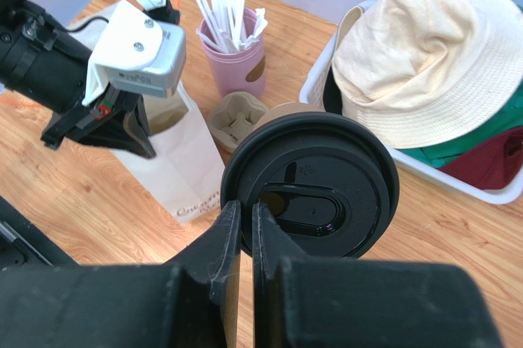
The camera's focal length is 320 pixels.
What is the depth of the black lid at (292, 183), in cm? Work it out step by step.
Actual size ≈ 8.8 cm
Edge pixels: (221, 182), (399, 186)
Size in pixels = √((399 − 221)² + (186 − 182)²) = 178 px
Depth = focal length × actual size ÷ size in pixels = 320 × 8.8 ÷ 178 = 15.8 cm
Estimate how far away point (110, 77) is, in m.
0.21
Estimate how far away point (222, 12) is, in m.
0.54
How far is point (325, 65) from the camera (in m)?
0.54
